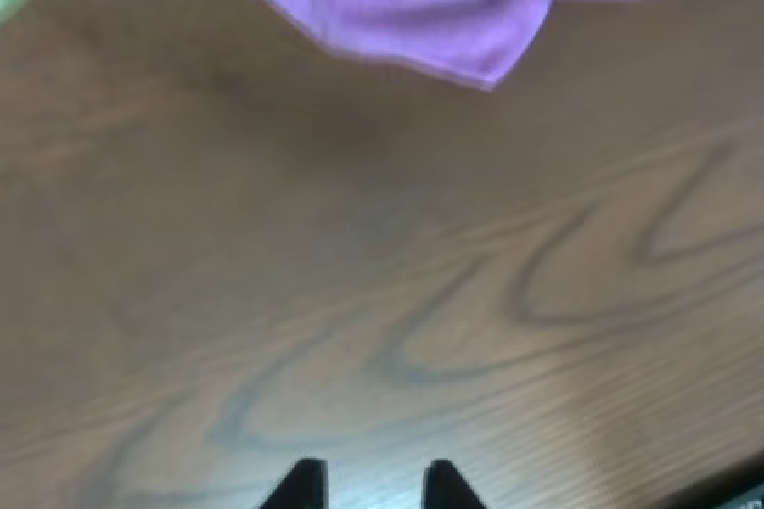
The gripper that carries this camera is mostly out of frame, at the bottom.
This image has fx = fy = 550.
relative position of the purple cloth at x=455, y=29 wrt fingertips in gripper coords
2.2 in to the right; 2.7 in up; 12.9 in forward
